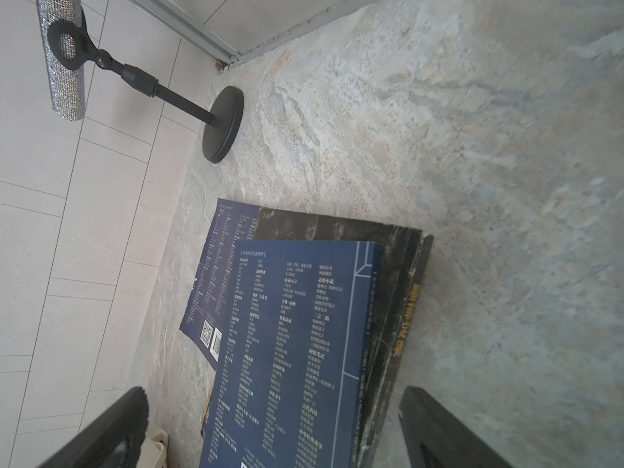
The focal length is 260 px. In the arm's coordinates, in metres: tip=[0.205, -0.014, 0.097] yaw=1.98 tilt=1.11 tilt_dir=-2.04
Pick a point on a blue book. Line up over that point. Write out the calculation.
Blue book: at (297, 317)
Spot straight below the gripper: (379, 376)
Offset right in the picture ≈ -0.047 m
Offset up in the picture ≈ 0.028 m
Picture right, in the arm's axes = (cos(yaw), sin(yaw)) = (cos(1.98), sin(1.98)) = (-0.398, 0.917)
Picture up, in the arm's axes = (-sin(yaw), cos(yaw)) = (-0.917, -0.398)
Move = offset right × picture right + offset up × picture up = -0.047 × (-0.398, 0.917) + 0.028 × (-0.917, -0.398) = (-0.007, -0.054) m
Target = tip + move = (0.205, -0.014) + (-0.007, -0.054) = (0.198, -0.068) m
Distance to move = √((-0.007)² + (-0.054)²) = 0.054 m
Lined up already (within 0.02 m)? 0.054 ≥ 0.02, so no
